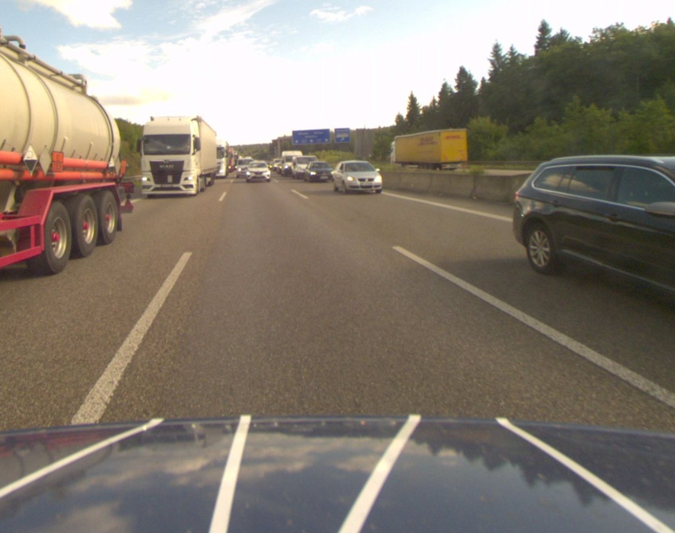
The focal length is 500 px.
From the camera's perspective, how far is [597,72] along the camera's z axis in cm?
8029

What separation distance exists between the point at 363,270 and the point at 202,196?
17.0 meters

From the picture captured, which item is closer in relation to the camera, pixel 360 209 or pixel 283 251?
pixel 283 251

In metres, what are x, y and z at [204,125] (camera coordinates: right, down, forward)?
(-6.98, -7.18, 24.47)

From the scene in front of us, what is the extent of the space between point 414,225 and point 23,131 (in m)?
8.97

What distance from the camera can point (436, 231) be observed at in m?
11.5

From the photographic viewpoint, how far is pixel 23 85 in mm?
6183

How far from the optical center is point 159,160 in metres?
21.1

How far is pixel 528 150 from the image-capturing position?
2252 inches

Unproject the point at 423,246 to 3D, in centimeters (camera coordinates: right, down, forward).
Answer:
(148, -42, 975)

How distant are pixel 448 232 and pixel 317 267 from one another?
4.43 meters

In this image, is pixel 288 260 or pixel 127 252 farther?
pixel 127 252

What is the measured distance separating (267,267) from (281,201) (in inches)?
492

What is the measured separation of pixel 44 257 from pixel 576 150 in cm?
4896

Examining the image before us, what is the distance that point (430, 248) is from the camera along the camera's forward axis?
9549 mm

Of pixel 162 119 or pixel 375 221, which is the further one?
pixel 162 119

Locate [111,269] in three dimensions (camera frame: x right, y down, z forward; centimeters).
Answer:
(-369, 9, 777)

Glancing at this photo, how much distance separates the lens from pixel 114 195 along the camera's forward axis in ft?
31.1

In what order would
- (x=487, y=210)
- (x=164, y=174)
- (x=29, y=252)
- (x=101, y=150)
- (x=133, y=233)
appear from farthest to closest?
(x=164, y=174)
(x=487, y=210)
(x=133, y=233)
(x=101, y=150)
(x=29, y=252)

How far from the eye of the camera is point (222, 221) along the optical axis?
44.8 ft

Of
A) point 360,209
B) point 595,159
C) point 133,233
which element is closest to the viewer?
point 133,233

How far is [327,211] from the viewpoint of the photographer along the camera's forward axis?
52.7 feet

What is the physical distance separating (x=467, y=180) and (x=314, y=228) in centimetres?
881
